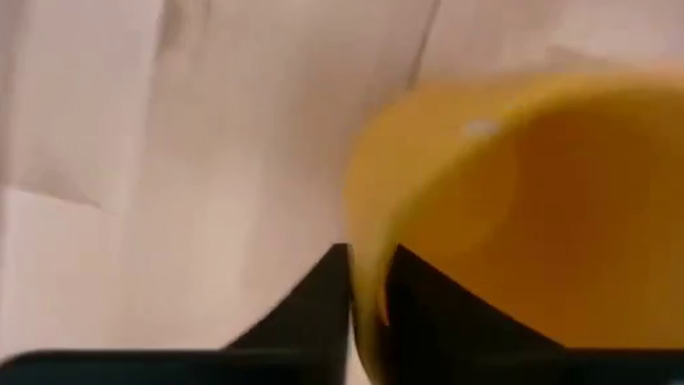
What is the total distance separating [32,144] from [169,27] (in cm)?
6.6

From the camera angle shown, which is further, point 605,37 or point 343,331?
point 605,37

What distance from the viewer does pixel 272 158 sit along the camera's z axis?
0.530 feet

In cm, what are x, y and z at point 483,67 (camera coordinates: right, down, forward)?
(5.3, -4.7, 16.1)

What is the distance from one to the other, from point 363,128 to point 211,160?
5.8cm

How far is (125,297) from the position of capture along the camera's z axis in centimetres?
17.1

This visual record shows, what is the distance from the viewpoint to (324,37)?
150mm

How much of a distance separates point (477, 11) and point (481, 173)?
0.061m

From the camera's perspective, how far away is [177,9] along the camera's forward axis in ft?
0.464

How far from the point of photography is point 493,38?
0.519 feet

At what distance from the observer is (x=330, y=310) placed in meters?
0.069

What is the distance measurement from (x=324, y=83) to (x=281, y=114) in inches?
0.77

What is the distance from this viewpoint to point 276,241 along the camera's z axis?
172mm

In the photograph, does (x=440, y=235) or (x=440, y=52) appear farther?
(x=440, y=235)

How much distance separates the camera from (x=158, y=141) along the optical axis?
15.4cm

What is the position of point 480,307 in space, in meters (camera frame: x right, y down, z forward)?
(0.023, 0.019, 0.071)

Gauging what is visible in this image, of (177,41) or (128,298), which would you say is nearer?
(177,41)
